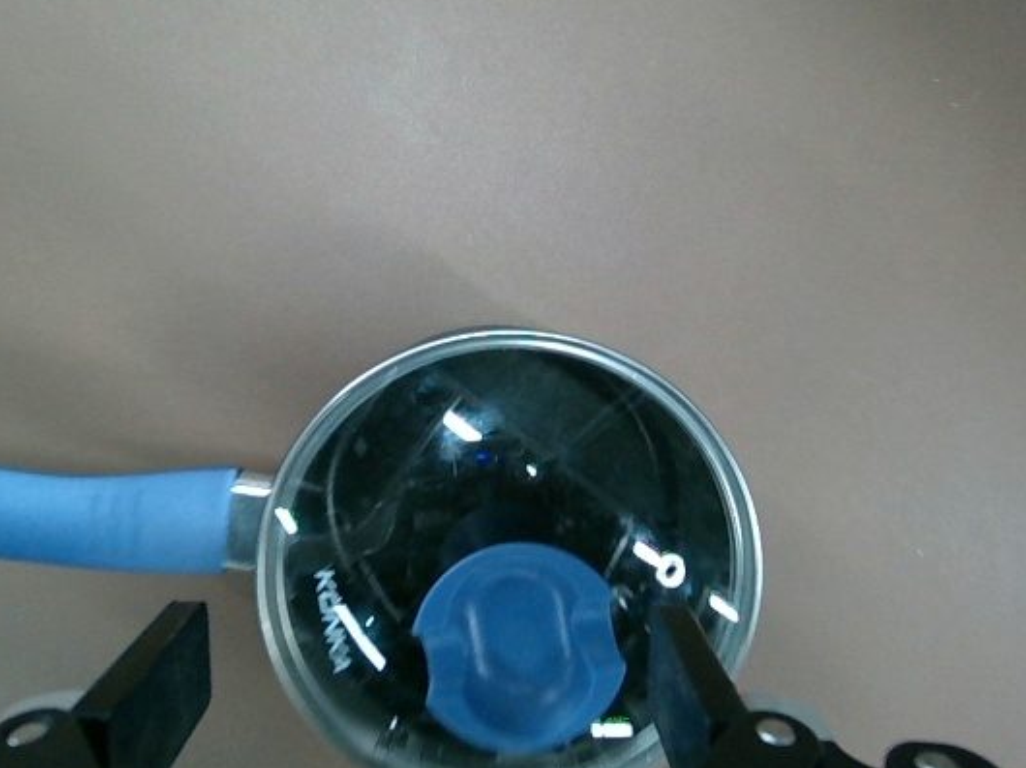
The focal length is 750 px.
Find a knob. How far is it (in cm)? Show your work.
Position in the image: (510, 645)
Opposite edges: (499, 544), (538, 751)
Apparent size = √((538 - 499)² + (751 - 544)²) = 211 px
Physical size ≈ 5.8 cm
Depth = focal length · physical size / apparent size = 750 · 5.8 / 211 = 20.6 cm
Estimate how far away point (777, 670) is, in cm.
35.2
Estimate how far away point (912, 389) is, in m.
0.34
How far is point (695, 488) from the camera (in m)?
0.26
